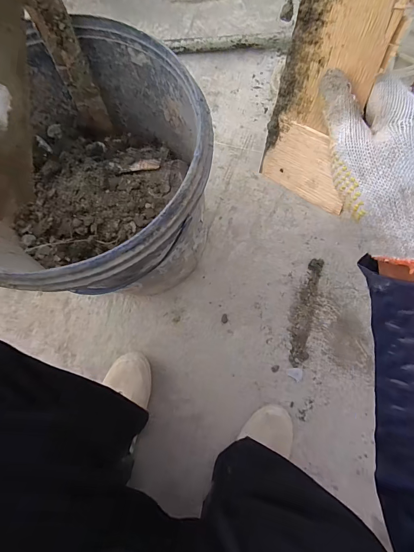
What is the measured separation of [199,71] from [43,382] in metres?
0.73

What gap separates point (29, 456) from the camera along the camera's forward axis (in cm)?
40.0

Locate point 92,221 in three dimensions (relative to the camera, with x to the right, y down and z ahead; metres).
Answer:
(-0.157, -0.079, 0.446)

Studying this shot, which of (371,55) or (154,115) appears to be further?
(154,115)

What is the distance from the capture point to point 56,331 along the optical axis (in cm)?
67.3

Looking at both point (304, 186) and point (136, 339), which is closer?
point (304, 186)

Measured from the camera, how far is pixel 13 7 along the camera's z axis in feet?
0.69

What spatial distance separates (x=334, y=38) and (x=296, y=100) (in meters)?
0.05

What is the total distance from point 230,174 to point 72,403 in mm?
515

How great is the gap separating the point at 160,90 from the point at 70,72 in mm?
115

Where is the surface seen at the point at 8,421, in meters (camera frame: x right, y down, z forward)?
(-0.208, 0.151, 0.383)

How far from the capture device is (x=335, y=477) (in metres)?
0.59

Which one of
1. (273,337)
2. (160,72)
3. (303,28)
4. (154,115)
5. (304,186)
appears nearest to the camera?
(303,28)

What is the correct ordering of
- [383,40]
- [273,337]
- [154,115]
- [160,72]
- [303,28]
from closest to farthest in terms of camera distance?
[383,40] → [303,28] → [160,72] → [154,115] → [273,337]

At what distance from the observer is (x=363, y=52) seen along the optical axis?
198 millimetres

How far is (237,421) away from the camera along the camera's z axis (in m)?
0.61

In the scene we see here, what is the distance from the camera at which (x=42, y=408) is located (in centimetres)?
40.9

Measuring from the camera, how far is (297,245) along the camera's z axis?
25.87 inches

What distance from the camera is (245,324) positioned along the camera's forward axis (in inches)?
25.18

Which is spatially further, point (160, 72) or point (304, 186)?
point (160, 72)

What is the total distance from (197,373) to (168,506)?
20.9 centimetres

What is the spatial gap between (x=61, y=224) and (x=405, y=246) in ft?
1.39

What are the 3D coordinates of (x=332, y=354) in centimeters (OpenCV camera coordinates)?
(24.9, 15.0, 62.1)
